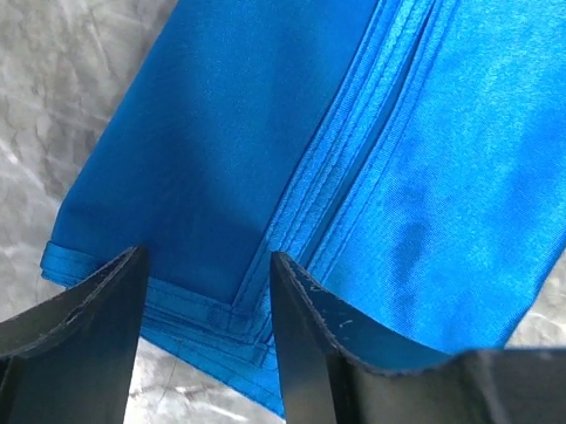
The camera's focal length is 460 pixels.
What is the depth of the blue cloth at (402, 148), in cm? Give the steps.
Real size ≈ 16.4 cm
Endpoints: (171, 16), (565, 242)
Apparent size = √((565 - 171)² + (242 - 16)²) = 454 px
Distance = focal length × real size / apparent size = 460 × 16.4 / 454 = 16.6 cm
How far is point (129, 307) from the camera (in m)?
0.125
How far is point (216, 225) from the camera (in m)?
0.156
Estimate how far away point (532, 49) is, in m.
0.164
